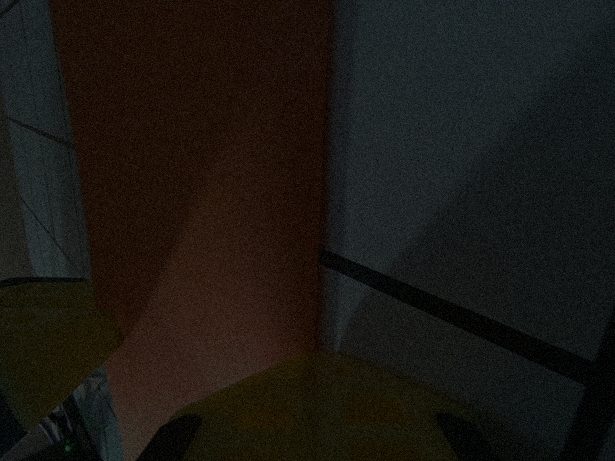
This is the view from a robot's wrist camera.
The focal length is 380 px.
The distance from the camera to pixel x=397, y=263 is 74 mm.
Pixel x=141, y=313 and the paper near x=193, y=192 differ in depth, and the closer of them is the paper near x=193, y=192.
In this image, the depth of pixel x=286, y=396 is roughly 70 mm.
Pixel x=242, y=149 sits 93 mm from the camera.
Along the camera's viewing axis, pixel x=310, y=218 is 87 mm out.
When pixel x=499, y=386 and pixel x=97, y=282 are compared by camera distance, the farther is pixel x=97, y=282.
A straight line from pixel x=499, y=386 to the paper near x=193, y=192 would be 88 mm long.
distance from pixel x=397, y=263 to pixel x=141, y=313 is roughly 108 mm
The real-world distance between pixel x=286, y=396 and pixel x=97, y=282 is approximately 116 mm.
